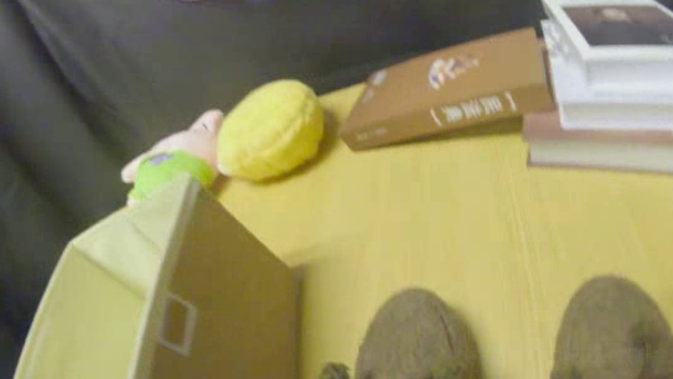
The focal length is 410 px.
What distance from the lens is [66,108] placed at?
878 millimetres

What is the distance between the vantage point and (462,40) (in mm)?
726

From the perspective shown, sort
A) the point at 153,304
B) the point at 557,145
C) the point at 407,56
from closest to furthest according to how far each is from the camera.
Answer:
the point at 153,304 < the point at 557,145 < the point at 407,56

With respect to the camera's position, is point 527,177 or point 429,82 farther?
point 429,82

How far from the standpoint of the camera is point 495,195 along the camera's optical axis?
379mm

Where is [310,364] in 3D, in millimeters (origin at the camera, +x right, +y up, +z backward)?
(-24, -168, -313)

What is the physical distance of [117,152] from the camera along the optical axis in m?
0.999

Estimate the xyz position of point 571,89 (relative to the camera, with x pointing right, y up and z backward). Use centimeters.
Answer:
(22.0, 12.2, -33.7)

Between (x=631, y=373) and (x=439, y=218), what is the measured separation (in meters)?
0.256

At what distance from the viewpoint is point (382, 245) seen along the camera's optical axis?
0.389m

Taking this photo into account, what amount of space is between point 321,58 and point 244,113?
1.098ft

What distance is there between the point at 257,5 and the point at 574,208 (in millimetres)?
734

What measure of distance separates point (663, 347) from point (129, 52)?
3.569ft

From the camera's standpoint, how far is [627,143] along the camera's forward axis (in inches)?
12.03

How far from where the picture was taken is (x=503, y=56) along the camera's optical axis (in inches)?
17.39

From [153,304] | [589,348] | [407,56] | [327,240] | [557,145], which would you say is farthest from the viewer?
[407,56]

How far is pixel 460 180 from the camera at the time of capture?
0.419 meters

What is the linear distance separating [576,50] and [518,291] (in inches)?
10.94

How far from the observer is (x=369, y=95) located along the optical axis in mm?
577

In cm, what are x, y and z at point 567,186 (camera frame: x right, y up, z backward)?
(21.9, 1.3, -34.9)

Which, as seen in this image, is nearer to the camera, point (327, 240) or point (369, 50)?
point (327, 240)

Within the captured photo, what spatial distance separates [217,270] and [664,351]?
305 millimetres

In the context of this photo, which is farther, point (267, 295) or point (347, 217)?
point (347, 217)
